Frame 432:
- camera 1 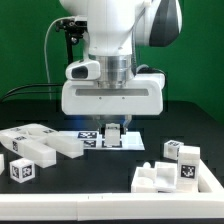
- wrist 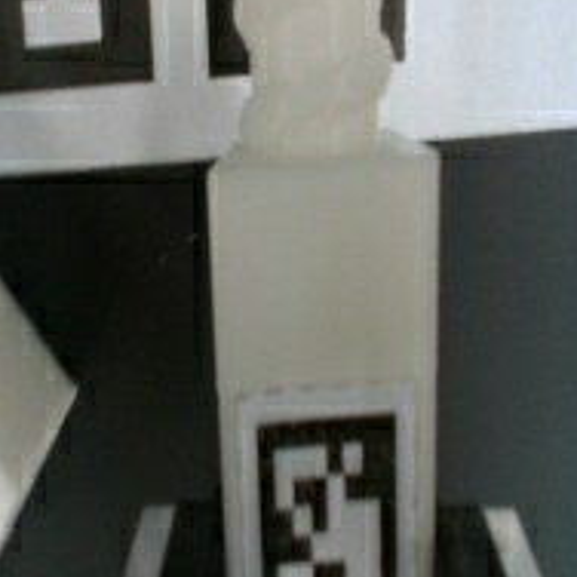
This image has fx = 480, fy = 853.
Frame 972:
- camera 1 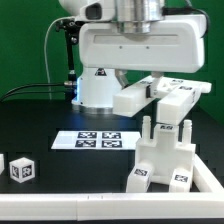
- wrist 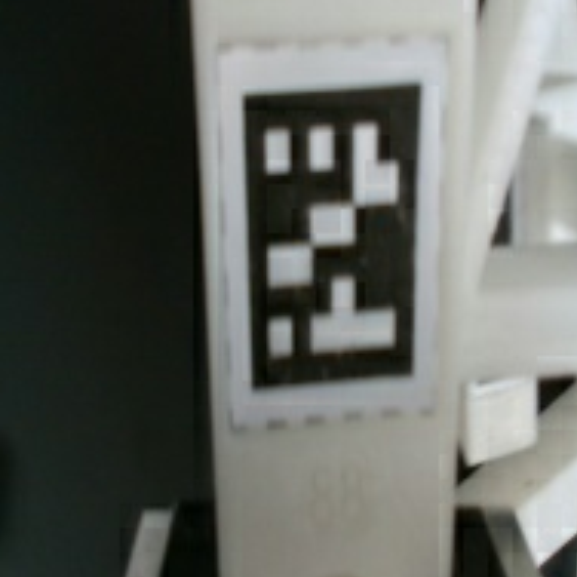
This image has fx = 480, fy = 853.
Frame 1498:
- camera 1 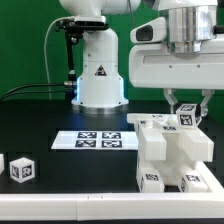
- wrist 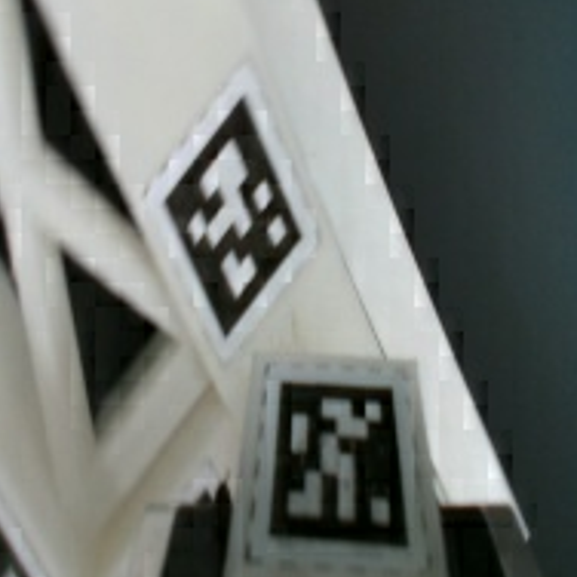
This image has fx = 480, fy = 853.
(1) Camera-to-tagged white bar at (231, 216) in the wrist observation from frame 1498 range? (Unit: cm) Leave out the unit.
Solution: 11
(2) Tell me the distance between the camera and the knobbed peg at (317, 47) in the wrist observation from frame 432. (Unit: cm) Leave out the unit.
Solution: 7
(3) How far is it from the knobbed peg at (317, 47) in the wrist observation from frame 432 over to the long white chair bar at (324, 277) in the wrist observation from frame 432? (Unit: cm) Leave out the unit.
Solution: 2
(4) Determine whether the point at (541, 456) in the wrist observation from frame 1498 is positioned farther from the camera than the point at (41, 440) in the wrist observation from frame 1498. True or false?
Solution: true
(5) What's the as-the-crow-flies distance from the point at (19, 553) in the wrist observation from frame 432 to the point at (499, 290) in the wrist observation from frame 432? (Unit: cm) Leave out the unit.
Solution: 14
